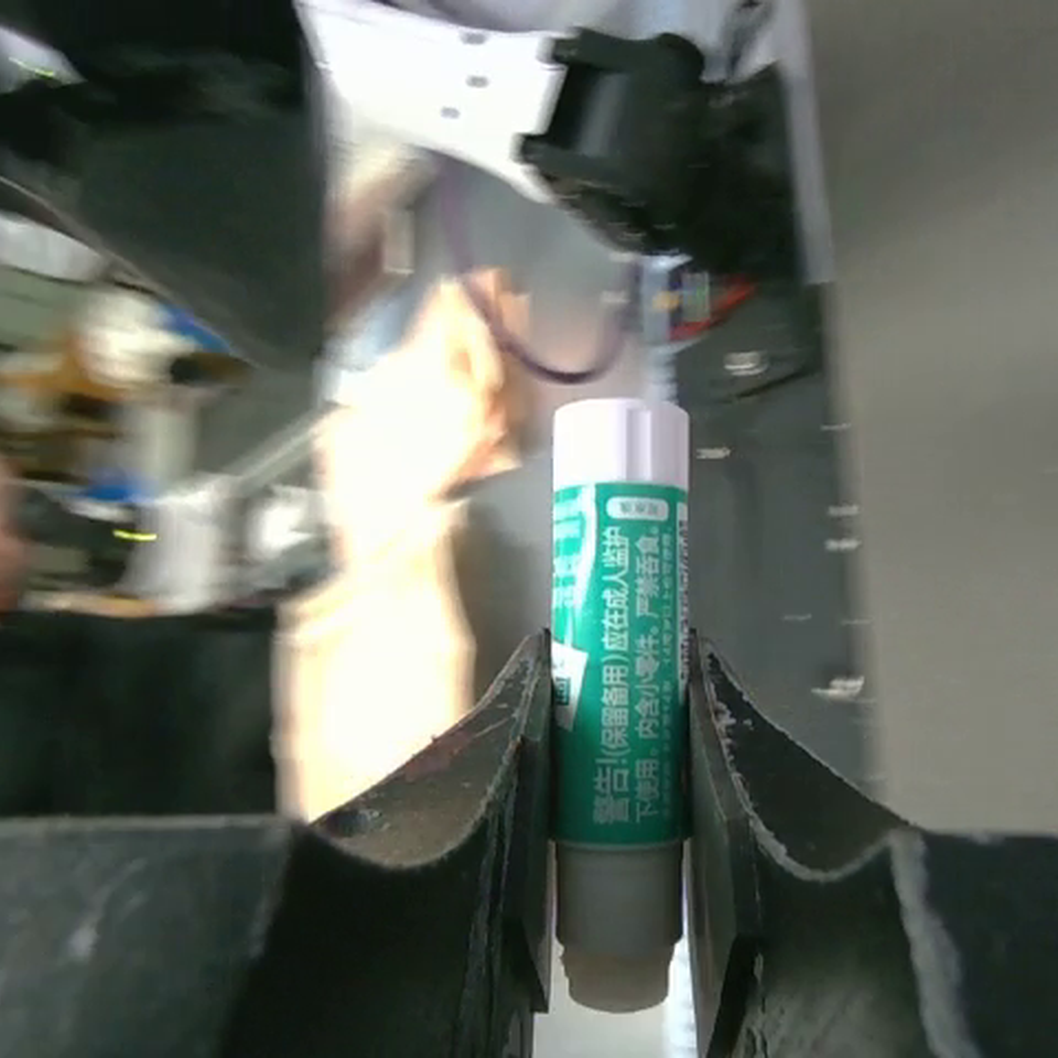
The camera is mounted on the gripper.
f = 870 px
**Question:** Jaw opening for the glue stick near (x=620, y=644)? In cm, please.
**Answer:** 1.7

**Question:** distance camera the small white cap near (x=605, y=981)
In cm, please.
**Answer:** 11.1

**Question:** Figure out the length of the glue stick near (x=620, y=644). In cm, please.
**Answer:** 8.1

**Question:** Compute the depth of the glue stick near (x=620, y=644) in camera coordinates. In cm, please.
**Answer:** 11.6

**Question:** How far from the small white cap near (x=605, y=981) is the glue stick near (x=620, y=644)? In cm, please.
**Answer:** 4.4

